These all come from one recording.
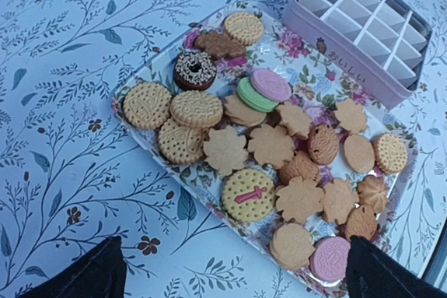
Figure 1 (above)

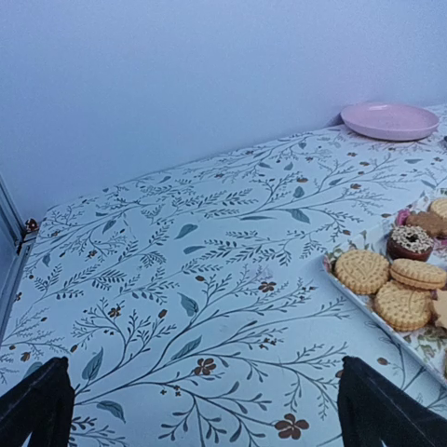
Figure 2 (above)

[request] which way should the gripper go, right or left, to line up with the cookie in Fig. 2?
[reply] right
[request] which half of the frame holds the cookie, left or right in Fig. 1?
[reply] left
